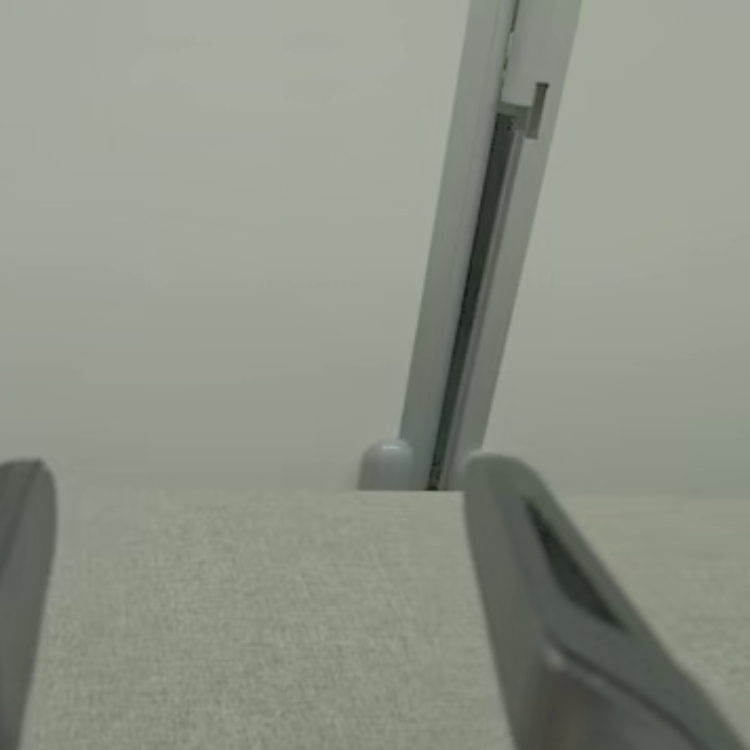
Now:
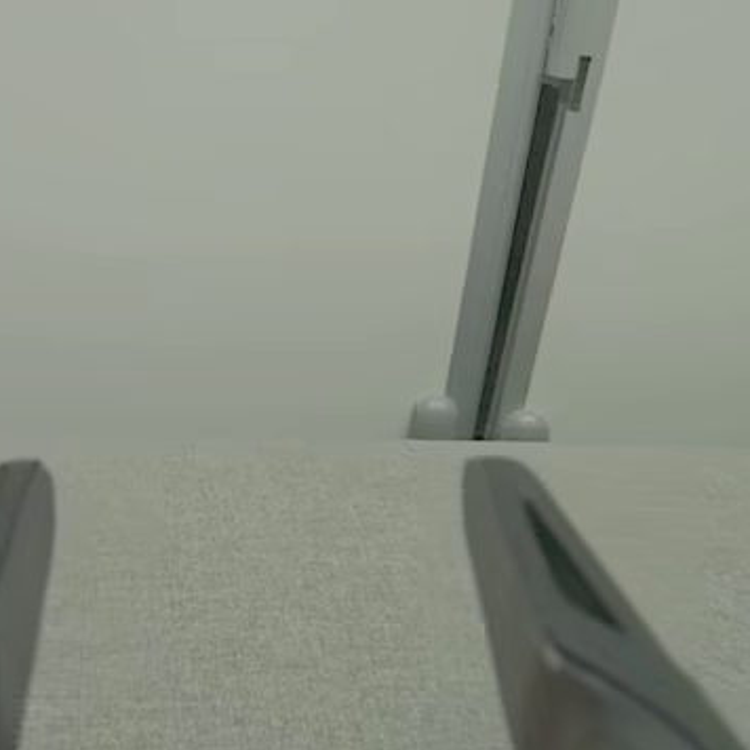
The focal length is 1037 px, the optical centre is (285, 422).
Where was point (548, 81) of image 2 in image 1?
[504, 108]
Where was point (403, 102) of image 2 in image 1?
[353, 128]
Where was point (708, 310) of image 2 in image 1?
[671, 346]
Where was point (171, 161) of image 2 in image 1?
[107, 189]
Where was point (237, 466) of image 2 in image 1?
[171, 527]
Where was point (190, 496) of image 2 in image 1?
[117, 563]
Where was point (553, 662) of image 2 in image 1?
on the gripper
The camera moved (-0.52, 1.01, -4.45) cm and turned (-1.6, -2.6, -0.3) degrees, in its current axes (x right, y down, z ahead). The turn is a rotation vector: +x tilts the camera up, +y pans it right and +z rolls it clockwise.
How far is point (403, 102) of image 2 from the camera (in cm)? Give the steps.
In image 1: (353, 128)
Lens distortion: small
Corrected for the turn = (353, 128) rotated by (1.6, 2.6, 0.3) degrees = (403, 96)
Parallax in y = 96 - 102 = -6 px, too small to triangulate
Estimated depth ≈ 70.4 cm
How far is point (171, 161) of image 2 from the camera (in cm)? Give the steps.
In image 1: (107, 189)
Lens distortion: small
Corrected for the turn = (107, 189) rotated by (1.6, 2.6, 0.3) degrees = (155, 159)
Parallax in x = 155 - 171 = -16 px
Pixels from centre = 155 - 285 = -130 px
Depth = (focal length * move right - pixels from centre * move ahead) / parallax = (1037 * (-0.52) - (-130) * (-4.45)) / (-16) = (-539.24 - 578.5) / (-16) = -1117.74 / (-16) = 69.9 cm
